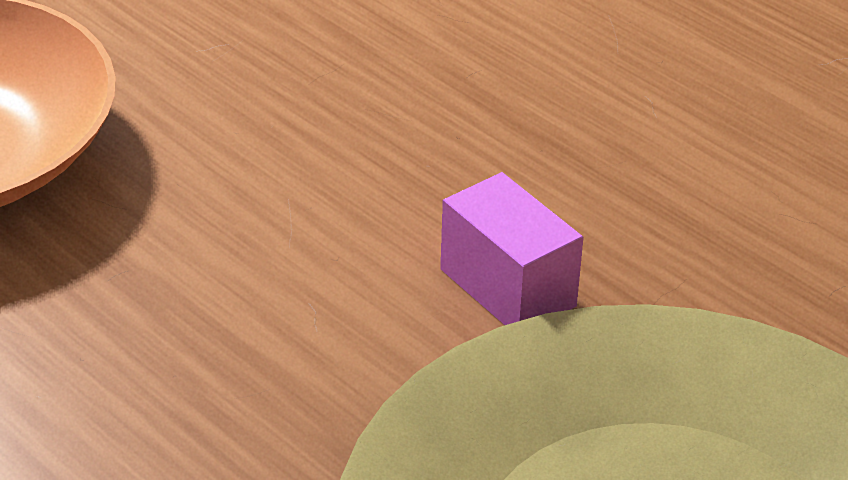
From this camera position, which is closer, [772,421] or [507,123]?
[772,421]

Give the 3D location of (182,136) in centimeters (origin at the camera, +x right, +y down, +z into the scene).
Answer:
(-10.2, -4.4, 80.8)

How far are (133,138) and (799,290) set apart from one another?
0.924 feet

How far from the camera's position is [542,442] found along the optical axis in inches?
26.39

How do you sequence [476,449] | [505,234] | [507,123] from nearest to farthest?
[476,449] < [505,234] < [507,123]

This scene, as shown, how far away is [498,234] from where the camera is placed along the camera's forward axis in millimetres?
708

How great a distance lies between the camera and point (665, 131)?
0.817 m

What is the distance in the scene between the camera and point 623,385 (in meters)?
0.686

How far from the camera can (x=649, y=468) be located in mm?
663

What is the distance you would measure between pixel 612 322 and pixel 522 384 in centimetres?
4.4

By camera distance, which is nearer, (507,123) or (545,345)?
(545,345)

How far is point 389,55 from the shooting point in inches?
33.69

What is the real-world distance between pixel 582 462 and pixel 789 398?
7.9cm

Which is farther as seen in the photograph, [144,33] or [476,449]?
[144,33]

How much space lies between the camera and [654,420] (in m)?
0.680

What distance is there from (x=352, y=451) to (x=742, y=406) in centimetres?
14.2

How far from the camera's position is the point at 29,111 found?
811 mm

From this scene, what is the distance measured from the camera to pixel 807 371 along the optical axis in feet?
2.247

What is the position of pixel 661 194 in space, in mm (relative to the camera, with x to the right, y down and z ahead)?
(97, -19, 785)

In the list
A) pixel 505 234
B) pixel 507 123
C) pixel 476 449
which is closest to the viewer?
pixel 476 449

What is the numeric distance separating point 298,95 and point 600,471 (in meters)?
0.250

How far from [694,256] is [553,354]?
0.095m

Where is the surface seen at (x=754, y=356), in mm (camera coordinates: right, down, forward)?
(119, 42, 691)
